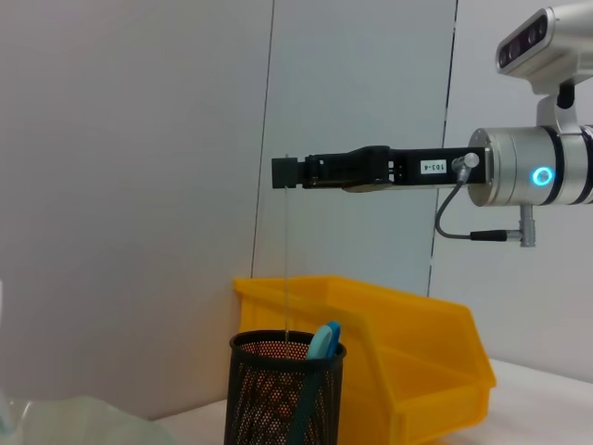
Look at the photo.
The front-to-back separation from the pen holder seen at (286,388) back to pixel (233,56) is 0.183 meters.
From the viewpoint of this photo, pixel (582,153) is 0.365 meters away.
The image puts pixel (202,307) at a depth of 0.546 meters.
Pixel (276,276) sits 0.624 meters from the camera.
